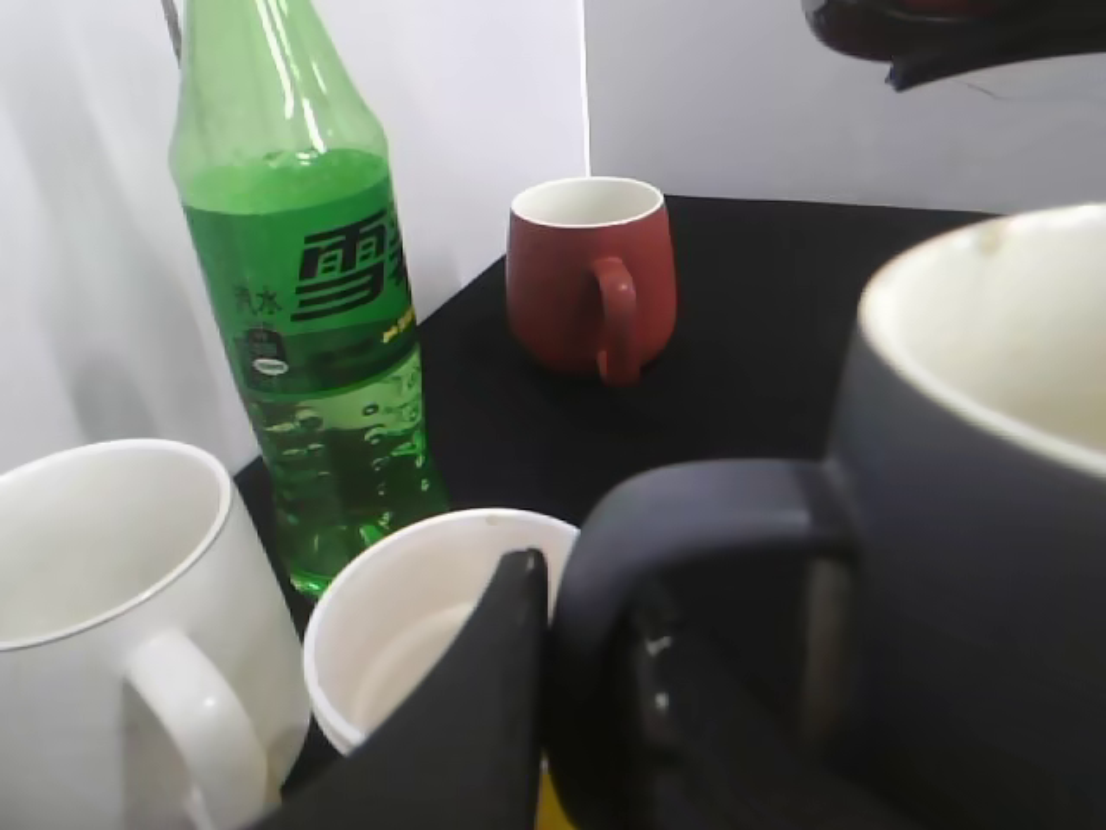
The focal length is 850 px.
### For a two-finger grasp, how wide is the red mug at (590, 249)? Reply in plain English.
I'd estimate 3.4 inches.

